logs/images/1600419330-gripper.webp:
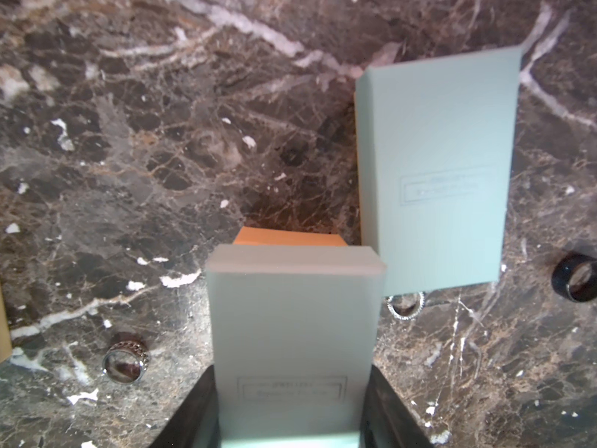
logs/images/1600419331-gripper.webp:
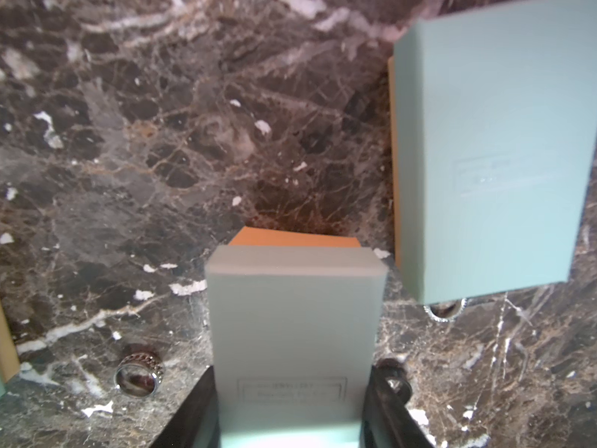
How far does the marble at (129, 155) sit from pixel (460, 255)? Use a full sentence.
A string stretched from pixel (460, 255) to the marble at (129, 155) would measure 4.9 inches.

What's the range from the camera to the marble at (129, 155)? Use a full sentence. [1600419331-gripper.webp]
The range from the camera to the marble at (129, 155) is 3.8 inches.

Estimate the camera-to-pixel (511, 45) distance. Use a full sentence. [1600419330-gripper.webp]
Relative to the camera, pixel (511, 45) sits at a depth of 4.4 inches.

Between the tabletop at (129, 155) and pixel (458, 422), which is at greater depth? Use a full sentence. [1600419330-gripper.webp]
As for the tabletop at (129, 155) and pixel (458, 422), the farther away is pixel (458, 422).

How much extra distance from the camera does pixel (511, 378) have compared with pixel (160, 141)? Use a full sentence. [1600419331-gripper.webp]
The extra depth of pixel (511, 378) over pixel (160, 141) is 1.7 inches.

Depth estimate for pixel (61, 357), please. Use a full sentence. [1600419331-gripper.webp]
Along the camera's viewing axis, pixel (61, 357) is 4.8 inches out.

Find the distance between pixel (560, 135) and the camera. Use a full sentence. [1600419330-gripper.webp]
Seen from the camera, pixel (560, 135) lies at a depth of 4.8 inches.

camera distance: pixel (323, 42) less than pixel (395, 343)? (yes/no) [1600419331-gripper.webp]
Yes.

